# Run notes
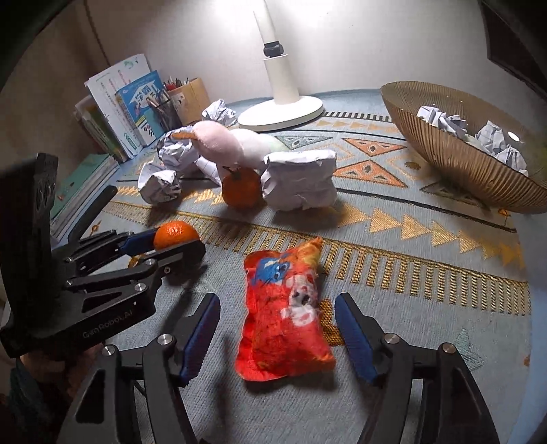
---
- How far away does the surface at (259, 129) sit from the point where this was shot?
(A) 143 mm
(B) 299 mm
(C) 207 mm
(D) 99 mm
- (B) 299 mm
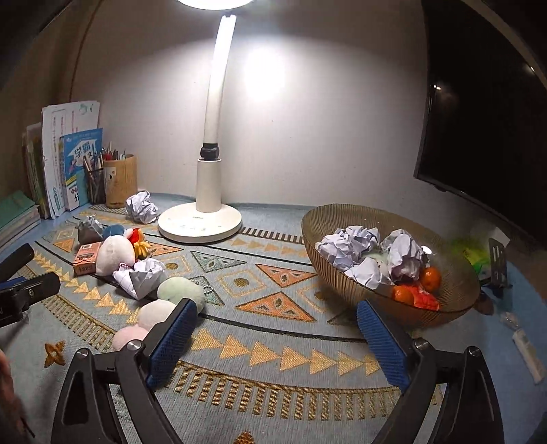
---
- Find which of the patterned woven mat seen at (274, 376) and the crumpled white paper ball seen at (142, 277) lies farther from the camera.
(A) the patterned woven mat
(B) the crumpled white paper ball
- (B) the crumpled white paper ball
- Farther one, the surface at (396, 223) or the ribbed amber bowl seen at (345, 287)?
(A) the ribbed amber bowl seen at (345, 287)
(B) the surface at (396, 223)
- (B) the surface at (396, 223)
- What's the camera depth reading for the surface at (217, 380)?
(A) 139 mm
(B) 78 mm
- (A) 139 mm
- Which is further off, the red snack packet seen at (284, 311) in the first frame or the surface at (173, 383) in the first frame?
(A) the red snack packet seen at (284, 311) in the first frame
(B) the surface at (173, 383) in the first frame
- (A) the red snack packet seen at (284, 311) in the first frame
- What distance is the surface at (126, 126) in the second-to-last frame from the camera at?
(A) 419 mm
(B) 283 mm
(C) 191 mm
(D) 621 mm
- (A) 419 mm
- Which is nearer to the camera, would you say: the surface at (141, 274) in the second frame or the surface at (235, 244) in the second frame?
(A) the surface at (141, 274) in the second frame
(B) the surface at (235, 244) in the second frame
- (A) the surface at (141, 274) in the second frame
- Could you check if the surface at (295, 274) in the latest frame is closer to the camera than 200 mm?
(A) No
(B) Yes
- (A) No
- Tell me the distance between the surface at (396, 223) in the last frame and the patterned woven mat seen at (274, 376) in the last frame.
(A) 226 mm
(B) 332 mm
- (B) 332 mm
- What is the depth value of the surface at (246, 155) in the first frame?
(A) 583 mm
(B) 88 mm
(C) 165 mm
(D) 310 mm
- (C) 165 mm
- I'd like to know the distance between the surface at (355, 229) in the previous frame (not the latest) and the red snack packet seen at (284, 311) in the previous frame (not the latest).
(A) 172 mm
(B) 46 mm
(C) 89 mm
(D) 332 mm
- (C) 89 mm
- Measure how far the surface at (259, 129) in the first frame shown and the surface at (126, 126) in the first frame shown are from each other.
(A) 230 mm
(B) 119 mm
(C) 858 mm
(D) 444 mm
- (D) 444 mm
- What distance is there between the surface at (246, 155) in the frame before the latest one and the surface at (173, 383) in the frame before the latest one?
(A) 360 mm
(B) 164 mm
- (B) 164 mm
